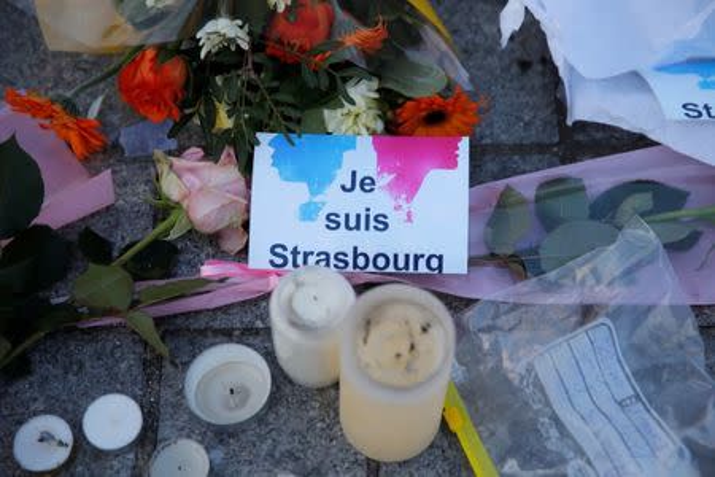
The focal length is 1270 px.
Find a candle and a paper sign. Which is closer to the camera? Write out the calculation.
Candle: pixel (394, 371), depth ~ 73.5 cm
Paper sign: pixel (361, 204), depth ~ 89.8 cm
Comparison: 73.5 < 89.8
Answer: candle
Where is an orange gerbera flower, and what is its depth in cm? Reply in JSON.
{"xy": [439, 115], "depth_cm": 90.8}
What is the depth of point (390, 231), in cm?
89.2
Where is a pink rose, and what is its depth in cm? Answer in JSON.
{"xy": [208, 194], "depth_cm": 87.6}
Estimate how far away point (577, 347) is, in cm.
87.0
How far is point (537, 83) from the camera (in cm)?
99.4
